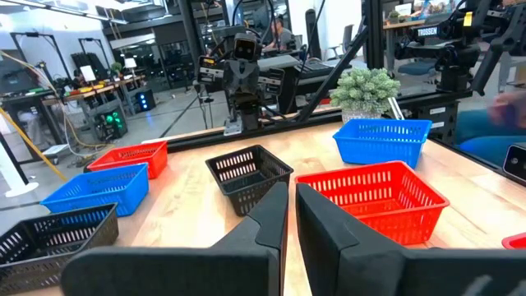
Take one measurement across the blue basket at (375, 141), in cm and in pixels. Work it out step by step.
Real span ≈ 13.8 cm
Edge pixels: (336, 142), (421, 144)
Span in the image = √((421 - 336)² + (144 - 142)²) = 85 px
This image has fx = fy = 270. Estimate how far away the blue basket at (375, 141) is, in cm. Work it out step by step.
Depth = focal length × real span / span in the image = 270 × 13.8 / 85 = 43.8 cm
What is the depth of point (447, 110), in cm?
76.7
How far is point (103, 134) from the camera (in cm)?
419.8
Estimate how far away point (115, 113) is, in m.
4.177
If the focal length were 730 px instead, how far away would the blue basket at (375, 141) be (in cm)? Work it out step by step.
Depth = focal length × real span / span in the image = 730 × 13.8 / 85 = 118.5 cm
